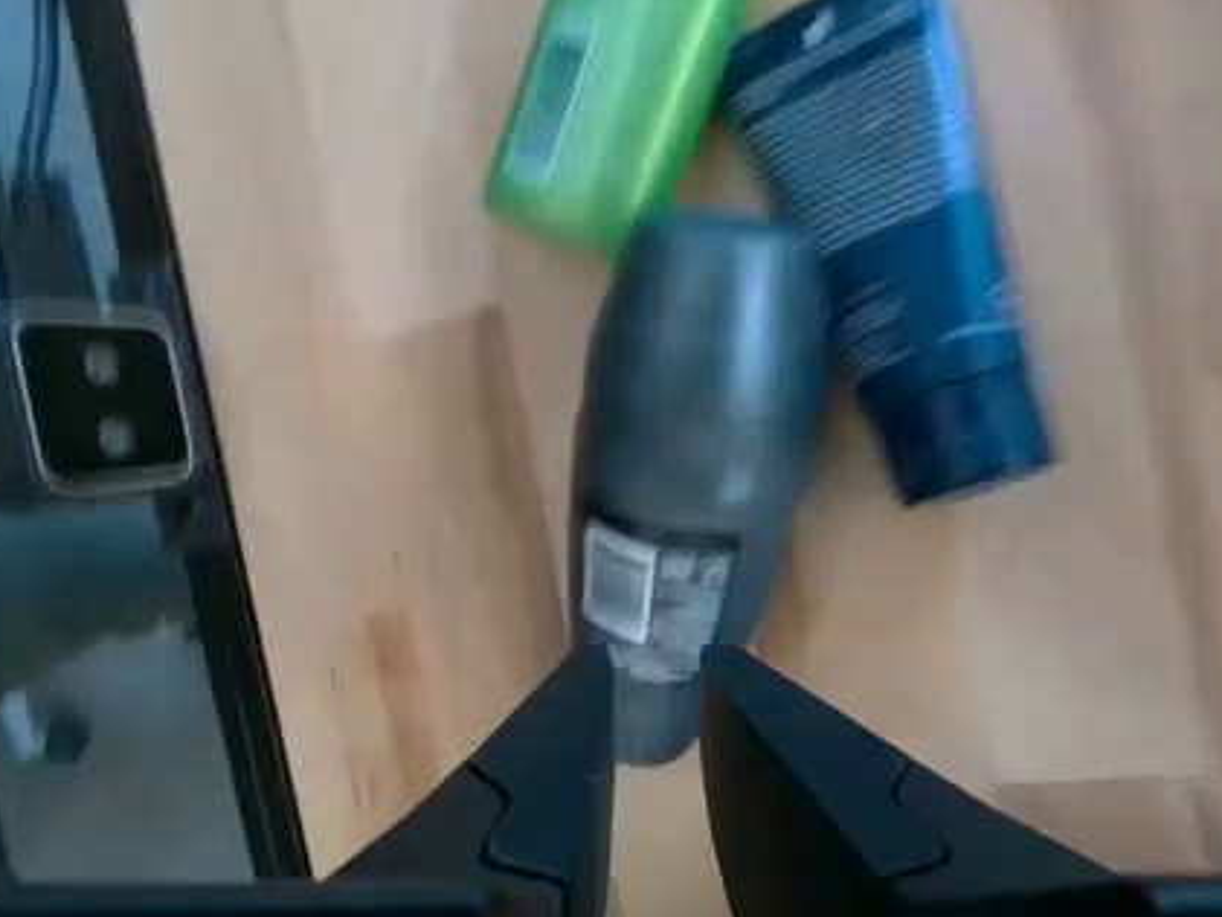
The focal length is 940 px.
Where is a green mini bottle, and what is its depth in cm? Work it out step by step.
Location: (613, 100)
Edges: (520, 74), (702, 134)
Size in pixels = sqrt((702 - 520)^2 + (134 - 74)^2) = 192 px
Physical size: about 3.8 cm
Distance from the camera = focal length * physical size / size in pixels = 940 * 3.8 / 192 = 18.6 cm
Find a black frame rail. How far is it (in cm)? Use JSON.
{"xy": [230, 631], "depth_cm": 26.5}
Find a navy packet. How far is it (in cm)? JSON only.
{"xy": [907, 256], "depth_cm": 16.4}
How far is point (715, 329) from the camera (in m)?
0.158
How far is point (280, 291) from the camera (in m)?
0.244
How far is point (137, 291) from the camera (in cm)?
24.8
